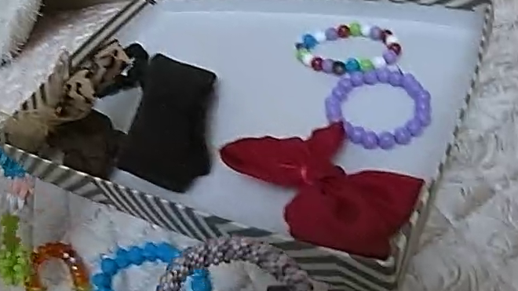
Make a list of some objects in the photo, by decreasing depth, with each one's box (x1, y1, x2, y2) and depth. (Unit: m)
colorful bead bracelet: [295, 22, 402, 75], 0.342 m
purple bead bracelet: [326, 67, 432, 150], 0.265 m
red bow: [220, 123, 424, 259], 0.207 m

